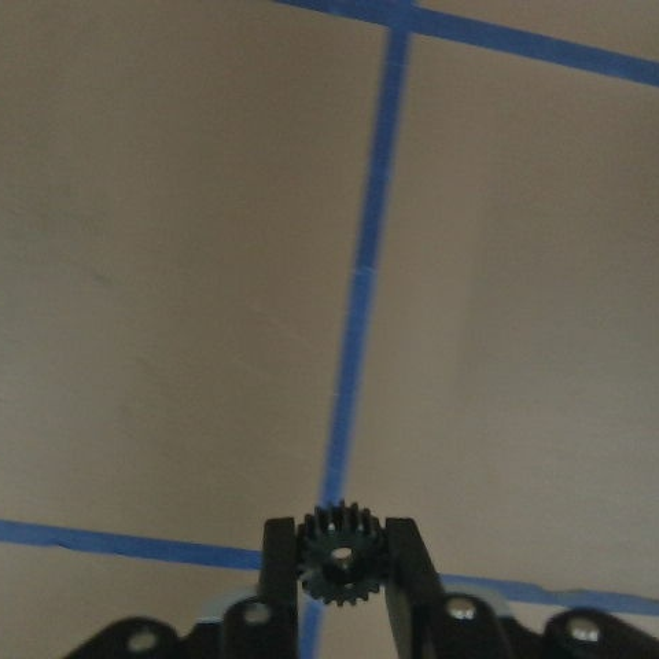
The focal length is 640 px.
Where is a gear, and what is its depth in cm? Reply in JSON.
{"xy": [342, 555], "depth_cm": 15.9}
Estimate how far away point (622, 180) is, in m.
0.28
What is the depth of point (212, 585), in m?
0.29
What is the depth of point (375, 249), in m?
0.27
